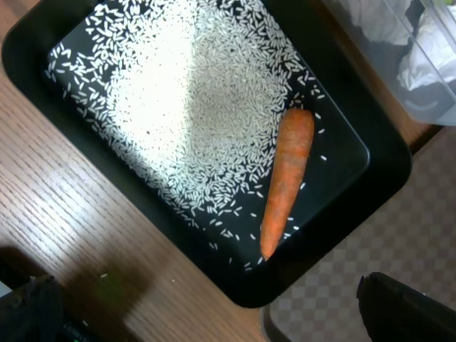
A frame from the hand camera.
Operator: Depth reading at the black tray?
Robot: 27.3 cm
Operator: Next: overall length of the carrot.
Robot: 12.3 cm
Operator: In three-dimensional space, how far apart are the black tray at pixel (388, 163) and the carrot at pixel (285, 182)?
Robot: 9.5 cm
